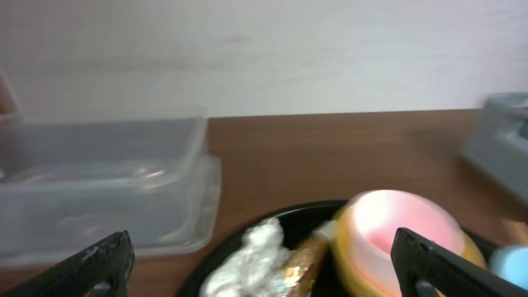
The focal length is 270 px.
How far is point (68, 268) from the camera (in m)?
0.066
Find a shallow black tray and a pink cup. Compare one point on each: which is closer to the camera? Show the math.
Shallow black tray: pixel (301, 217), depth ~ 32.3 cm
Pink cup: pixel (388, 209), depth ~ 22.3 cm
Compare the depths: 22.3 < 32.3
Closer to the camera: pink cup
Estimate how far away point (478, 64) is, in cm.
58.5
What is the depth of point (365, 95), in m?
0.612
